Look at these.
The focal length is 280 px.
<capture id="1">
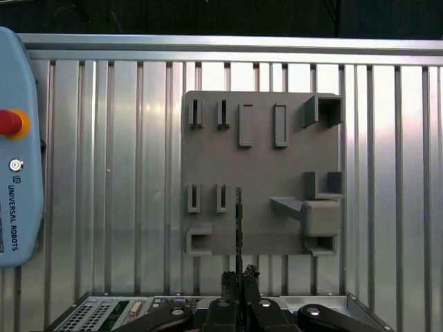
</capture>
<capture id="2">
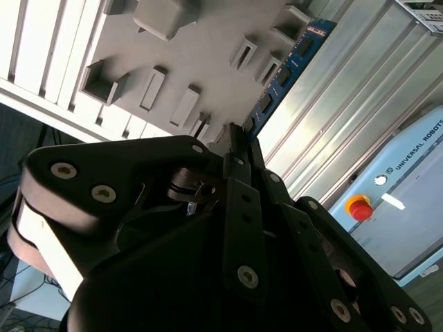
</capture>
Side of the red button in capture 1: left.
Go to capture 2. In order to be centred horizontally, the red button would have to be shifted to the left.
